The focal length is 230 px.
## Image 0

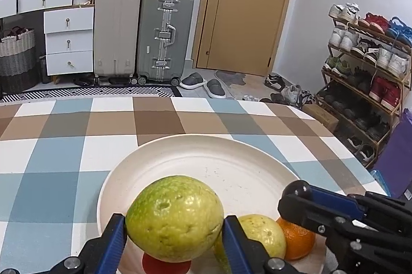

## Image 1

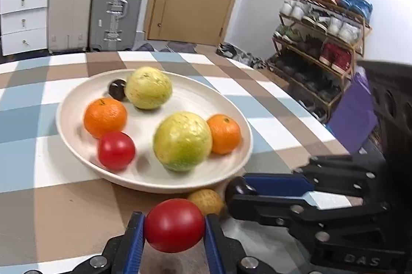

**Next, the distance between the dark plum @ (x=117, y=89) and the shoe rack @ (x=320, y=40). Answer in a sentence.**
Measured point to point, the dark plum @ (x=117, y=89) and the shoe rack @ (x=320, y=40) are 172.4 centimetres apart.

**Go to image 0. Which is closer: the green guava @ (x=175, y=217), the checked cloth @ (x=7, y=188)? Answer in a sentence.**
Weighing the green guava @ (x=175, y=217) against the checked cloth @ (x=7, y=188) for camera distance, the nearer is the green guava.

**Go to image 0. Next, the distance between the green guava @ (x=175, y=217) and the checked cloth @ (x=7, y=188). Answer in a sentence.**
A string stretched from the green guava @ (x=175, y=217) to the checked cloth @ (x=7, y=188) would measure 19.4 centimetres.

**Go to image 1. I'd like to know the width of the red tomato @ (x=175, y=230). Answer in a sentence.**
The physical width of the red tomato @ (x=175, y=230) comes out to 3.1 centimetres.

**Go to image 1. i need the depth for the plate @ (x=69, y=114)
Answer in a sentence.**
Relative to the camera, the plate @ (x=69, y=114) sits at a depth of 20.6 centimetres.

